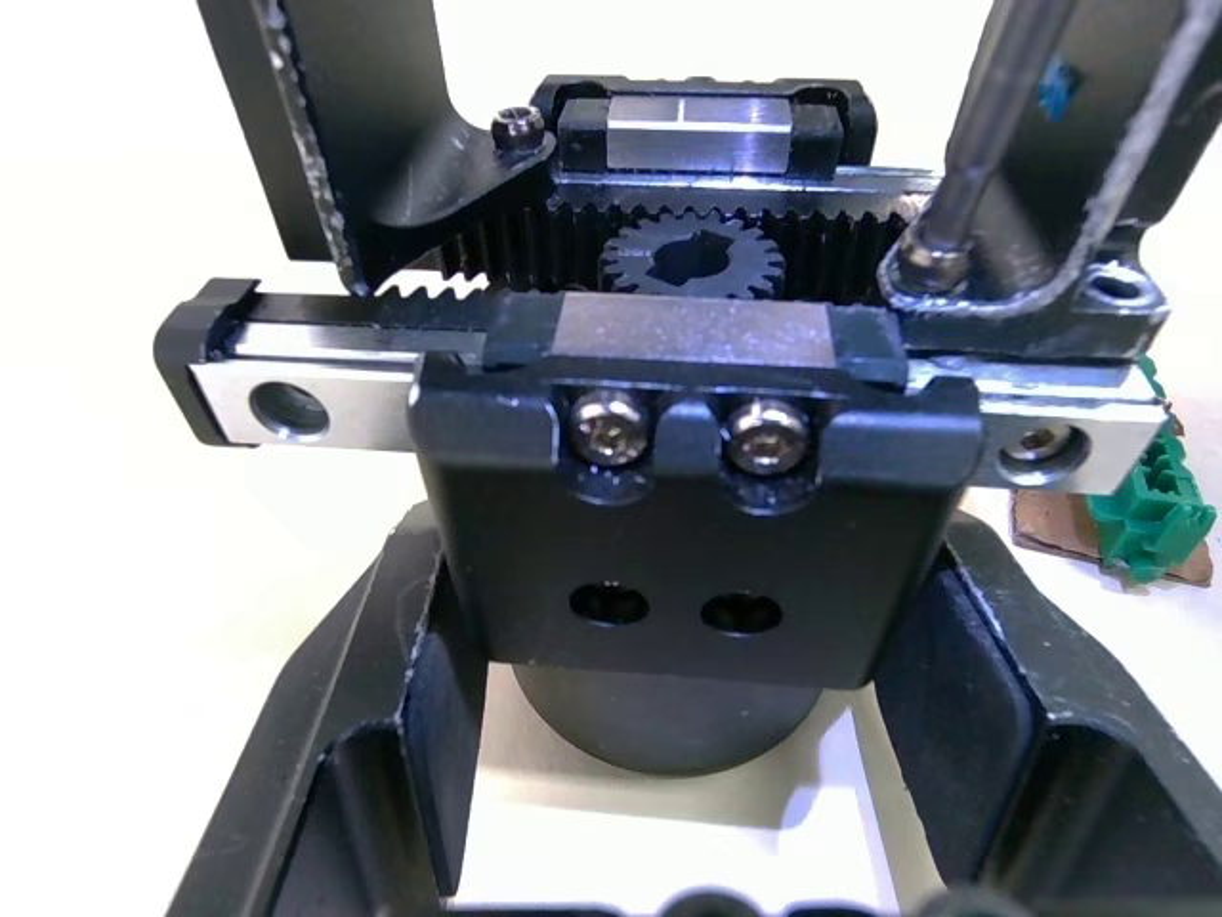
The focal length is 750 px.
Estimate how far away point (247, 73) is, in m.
0.06
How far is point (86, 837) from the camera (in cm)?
9.5
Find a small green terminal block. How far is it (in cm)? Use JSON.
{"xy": [1152, 524], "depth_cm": 11.0}
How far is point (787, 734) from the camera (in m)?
0.10
